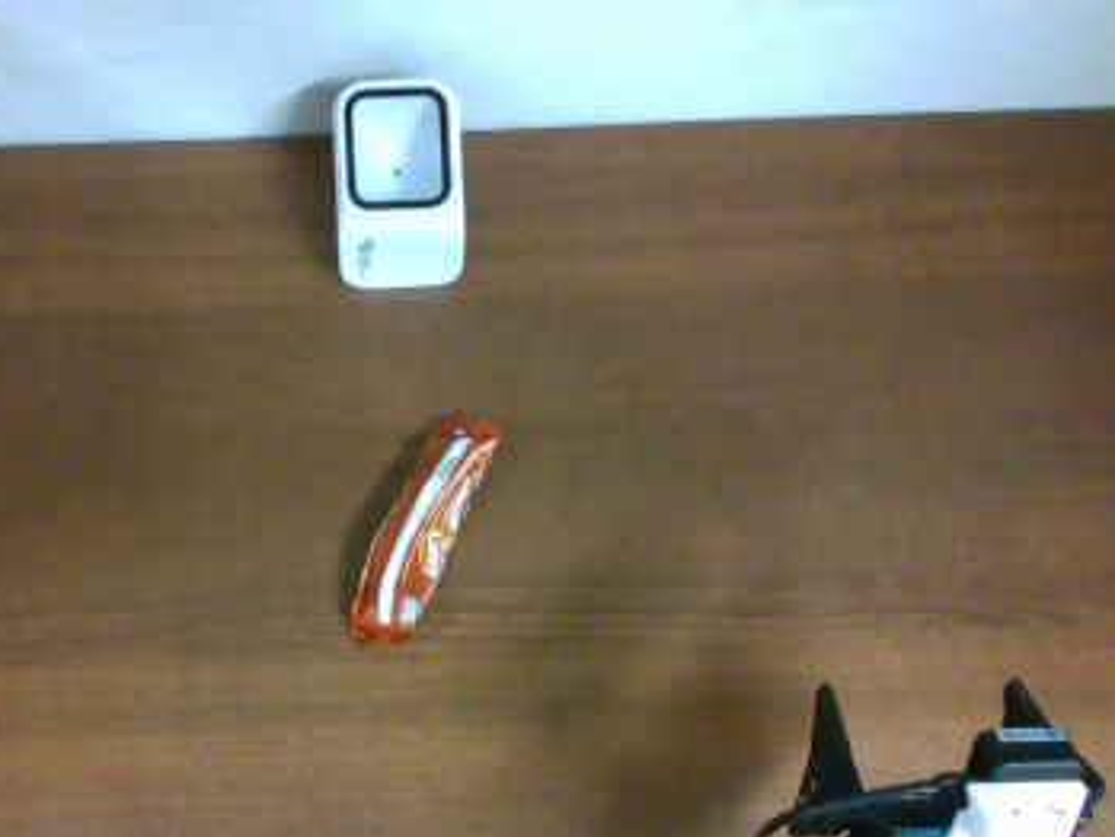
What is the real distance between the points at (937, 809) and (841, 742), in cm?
5.6
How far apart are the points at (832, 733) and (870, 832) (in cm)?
5.7
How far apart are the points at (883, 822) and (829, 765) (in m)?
0.038
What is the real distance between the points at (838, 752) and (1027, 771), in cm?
11.7
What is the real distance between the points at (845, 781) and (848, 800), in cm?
1.0
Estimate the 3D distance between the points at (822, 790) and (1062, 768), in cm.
12.1
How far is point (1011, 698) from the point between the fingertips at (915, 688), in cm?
4.8
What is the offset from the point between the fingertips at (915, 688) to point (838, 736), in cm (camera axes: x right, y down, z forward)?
-5.2, 2.1, -3.6
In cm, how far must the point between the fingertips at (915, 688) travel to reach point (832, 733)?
6.8
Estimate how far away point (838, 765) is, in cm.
72.2
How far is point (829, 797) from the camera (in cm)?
70.9
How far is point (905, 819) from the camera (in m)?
0.703
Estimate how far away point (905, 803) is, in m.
0.707
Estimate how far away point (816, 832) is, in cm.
73.8
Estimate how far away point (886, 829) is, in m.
0.700
